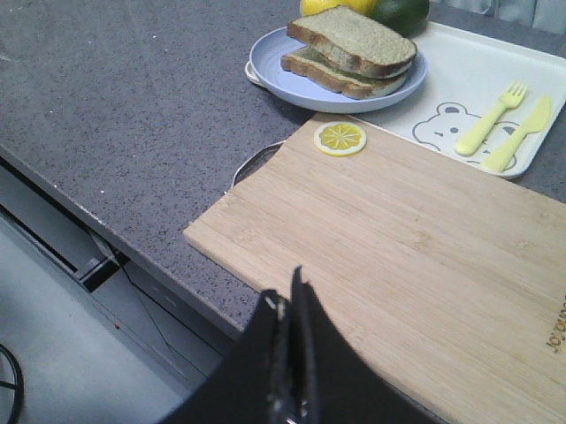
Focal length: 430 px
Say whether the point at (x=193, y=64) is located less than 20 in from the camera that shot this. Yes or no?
no
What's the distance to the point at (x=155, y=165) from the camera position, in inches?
The camera is 19.6 in from the point at (x=155, y=165).
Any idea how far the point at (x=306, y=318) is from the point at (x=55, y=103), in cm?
About 60.4 cm.
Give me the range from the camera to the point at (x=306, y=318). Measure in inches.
Maybe 3.7 in.
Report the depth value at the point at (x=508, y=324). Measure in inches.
Roughly 13.2 in.
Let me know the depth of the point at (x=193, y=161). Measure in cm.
It's 50.0 cm away.
